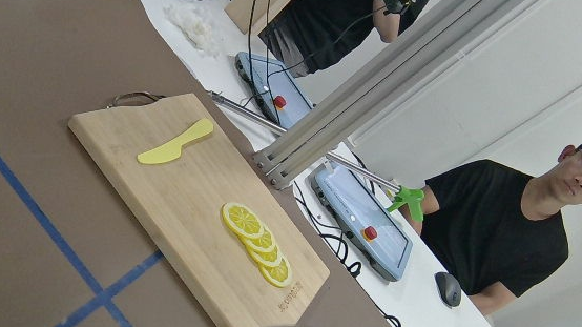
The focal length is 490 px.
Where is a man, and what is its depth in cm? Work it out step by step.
Location: (492, 225)
Edges: (477, 161), (560, 265)
Size in pixels = sqrt((560 - 477)^2 + (265 - 161)^2) = 133 px
Physical size ≈ 42.6 cm
Depth = focal length * physical size / size in pixels = 490 * 42.6 / 133 = 156.9 cm
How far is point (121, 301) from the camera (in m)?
0.44
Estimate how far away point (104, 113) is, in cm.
54.1
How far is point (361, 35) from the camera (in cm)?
164.0
